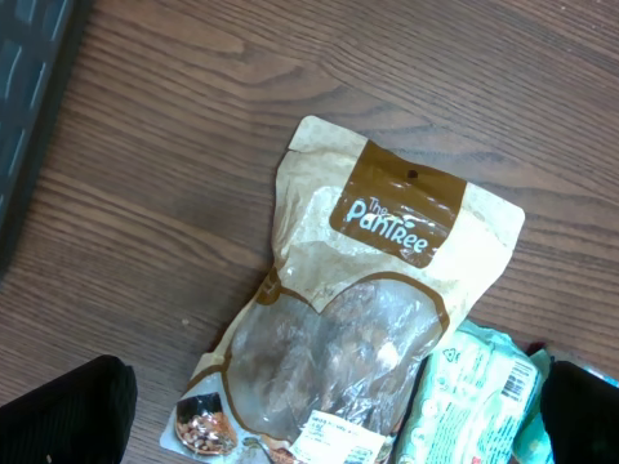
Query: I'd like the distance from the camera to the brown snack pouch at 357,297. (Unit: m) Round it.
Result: About 0.24 m from the camera.
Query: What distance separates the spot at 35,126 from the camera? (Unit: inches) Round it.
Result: I'd say 10 in.
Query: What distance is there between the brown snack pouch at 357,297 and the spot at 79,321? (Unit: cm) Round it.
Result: They're about 18 cm apart.
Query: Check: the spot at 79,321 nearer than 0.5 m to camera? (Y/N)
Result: Y
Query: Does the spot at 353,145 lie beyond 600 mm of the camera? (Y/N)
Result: N
